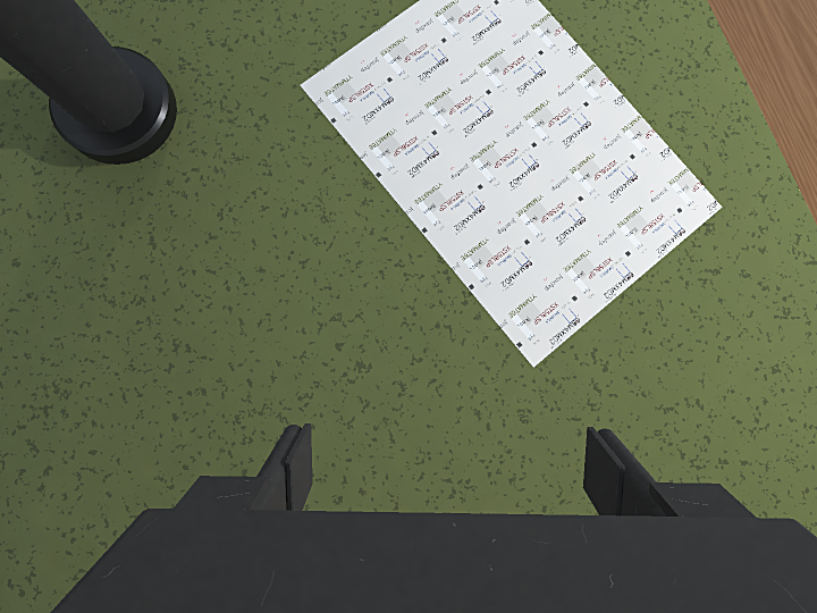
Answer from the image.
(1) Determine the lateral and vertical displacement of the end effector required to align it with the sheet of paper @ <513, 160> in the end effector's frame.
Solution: right: 2.7 inches and up: 4.5 inches
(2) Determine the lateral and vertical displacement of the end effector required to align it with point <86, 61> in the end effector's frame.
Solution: left: 8.6 inches and up: 6.6 inches
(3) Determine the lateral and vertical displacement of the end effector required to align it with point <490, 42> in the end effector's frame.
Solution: right: 2.0 inches and up: 8.5 inches
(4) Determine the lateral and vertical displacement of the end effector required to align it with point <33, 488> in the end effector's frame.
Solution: left: 11.3 inches and down: 4.9 inches
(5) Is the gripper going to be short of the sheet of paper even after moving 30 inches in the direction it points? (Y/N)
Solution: N
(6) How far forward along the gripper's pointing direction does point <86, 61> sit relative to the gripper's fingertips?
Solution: 7.8 inches
